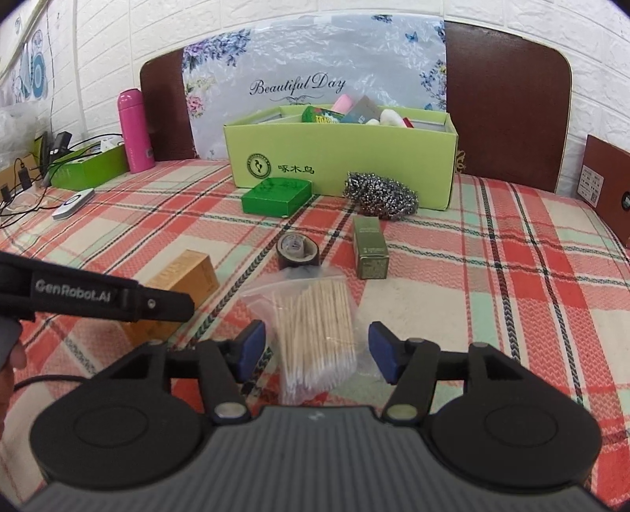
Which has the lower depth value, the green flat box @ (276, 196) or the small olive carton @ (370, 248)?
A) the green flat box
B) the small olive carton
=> B)
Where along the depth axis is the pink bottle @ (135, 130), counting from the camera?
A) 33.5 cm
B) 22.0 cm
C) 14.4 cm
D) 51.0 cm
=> D)
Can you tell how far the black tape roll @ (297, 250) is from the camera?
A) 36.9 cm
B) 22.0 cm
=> B)
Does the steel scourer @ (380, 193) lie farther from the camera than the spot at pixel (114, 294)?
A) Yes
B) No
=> A)
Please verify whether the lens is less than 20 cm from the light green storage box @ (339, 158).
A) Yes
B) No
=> B)
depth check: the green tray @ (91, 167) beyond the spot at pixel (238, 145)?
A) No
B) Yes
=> B)
